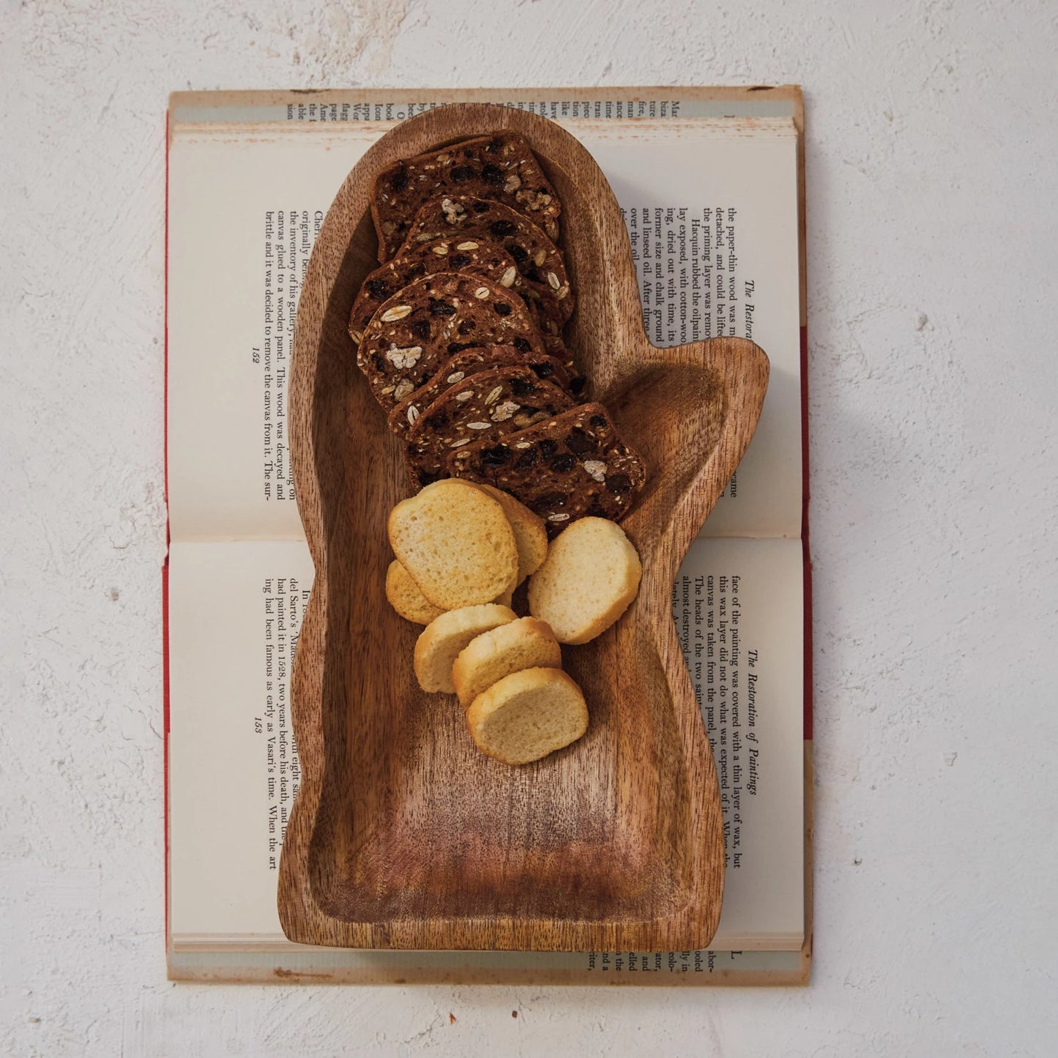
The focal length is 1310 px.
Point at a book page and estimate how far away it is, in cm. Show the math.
Location: (278, 220)
Endpoints: (168, 326), (794, 263)
Size in the image = √((794 - 168)² + (326 - 263)²) = 629 px
Actual size ≈ 22.7 cm
Distance = focal length · actual size / size in the image = 1310 · 22.7 / 629 = 47.3 cm
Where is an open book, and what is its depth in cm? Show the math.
Location: (261, 559)
Endpoints: (420, 977), (509, 95)
Size in the image = √((509 - 420)² + (977 - 95)²) = 886 px
Actual size ≈ 32.0 cm
Distance = focal length · actual size / size in the image = 1310 · 32.0 / 886 = 47.3 cm
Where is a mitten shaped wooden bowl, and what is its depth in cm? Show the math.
Location: (411, 745)
Endpoints: (501, 948), (513, 110)
Size in the image = √((513 - 501)² + (948 - 110)²) = 838 px
Actual size ≈ 27.1 cm
Distance = focal length · actual size / size in the image = 1310 · 27.1 / 838 = 42.4 cm
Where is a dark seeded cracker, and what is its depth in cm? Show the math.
Location: (560, 468)
Endpoints: (449, 461), (644, 472)
Size in the image = √((644 - 449)² + (472 - 461)²) = 195 px
Actual size ≈ 6.3 cm
Distance = focal length · actual size / size in the image = 1310 · 6.3 / 195 = 42.3 cm
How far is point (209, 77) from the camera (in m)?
0.480
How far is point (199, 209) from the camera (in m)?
0.471
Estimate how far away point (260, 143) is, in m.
0.472
